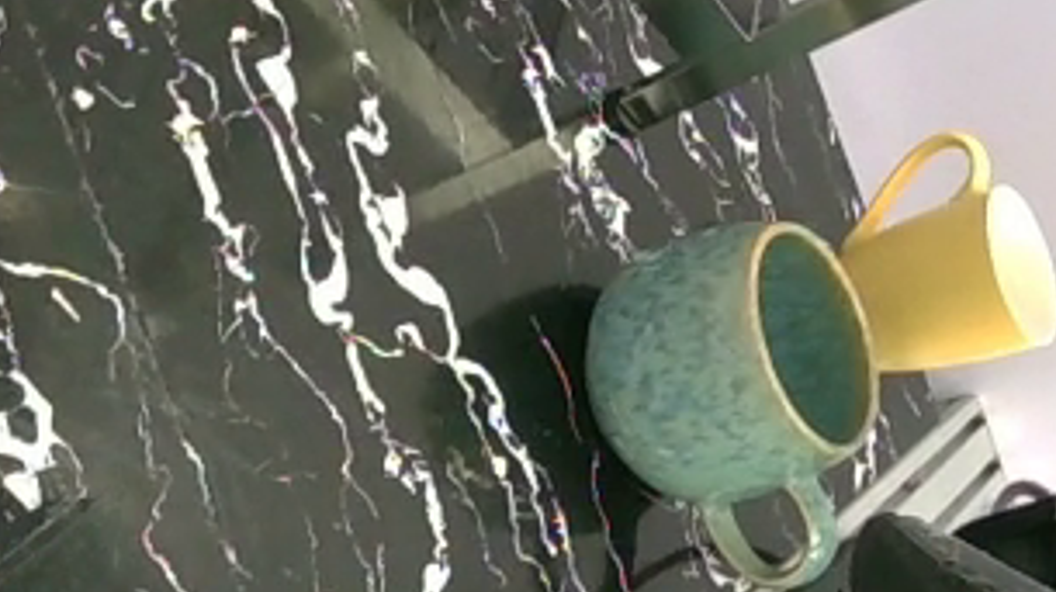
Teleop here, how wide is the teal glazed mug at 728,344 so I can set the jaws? 4.5 inches
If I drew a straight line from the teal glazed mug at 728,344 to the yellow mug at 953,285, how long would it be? 8.3 inches
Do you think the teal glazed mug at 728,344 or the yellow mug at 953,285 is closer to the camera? the teal glazed mug
